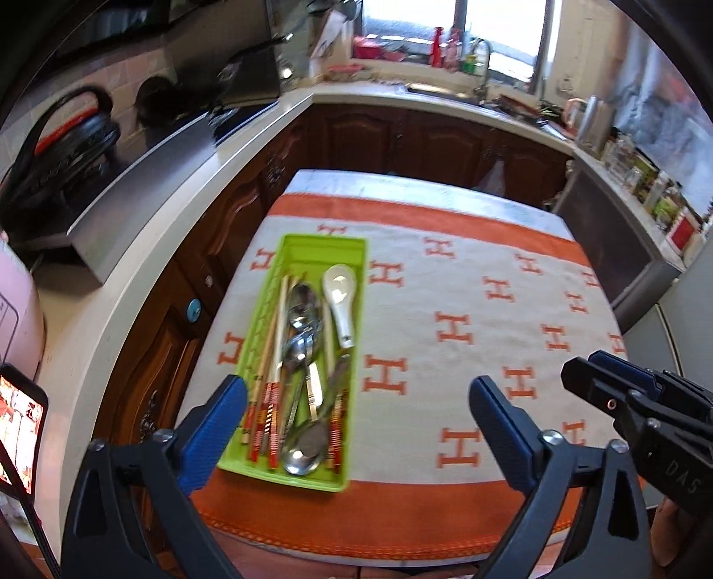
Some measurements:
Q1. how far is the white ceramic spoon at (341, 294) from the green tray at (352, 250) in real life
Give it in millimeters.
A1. 70 millimeters.

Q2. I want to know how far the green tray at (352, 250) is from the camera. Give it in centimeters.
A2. 36.8 centimeters.

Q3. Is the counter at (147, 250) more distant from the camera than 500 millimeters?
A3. No.

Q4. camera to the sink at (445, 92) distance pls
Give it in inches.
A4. 39.2 inches.

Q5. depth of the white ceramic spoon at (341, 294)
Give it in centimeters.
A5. 33.7 centimeters.

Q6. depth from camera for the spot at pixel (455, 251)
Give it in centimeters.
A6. 41.9 centimeters.

